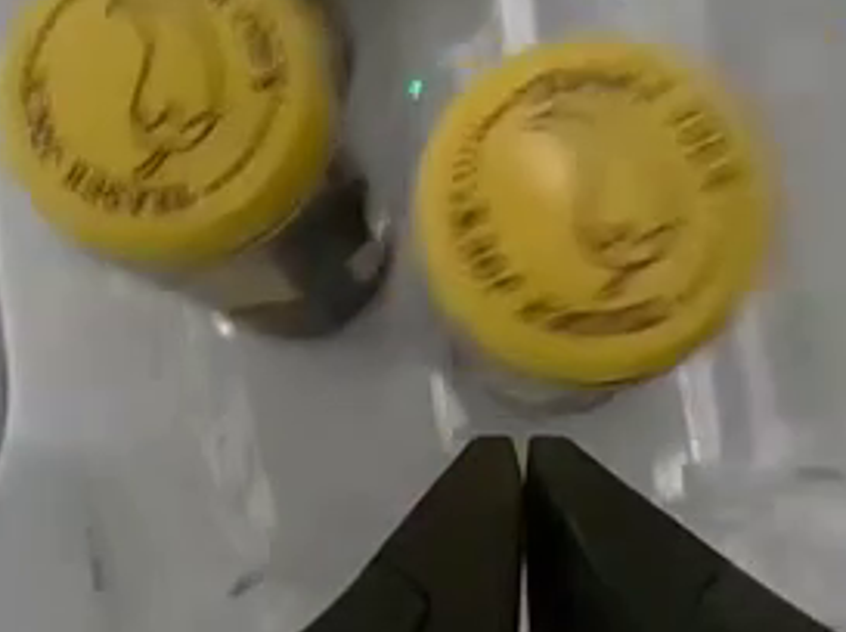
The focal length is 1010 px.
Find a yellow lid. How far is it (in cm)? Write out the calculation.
Pixel: (596, 184)
Edges: (416, 210), (773, 210)
Span in pixels = 773 - 416 = 357 px
True span ~ 4.6 cm
Depth = focal length * true span / span in pixels = 1010 * 4.6 / 357 = 13.0 cm
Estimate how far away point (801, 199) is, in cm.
24.7
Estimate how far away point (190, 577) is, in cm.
24.1
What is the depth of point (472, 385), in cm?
24.5
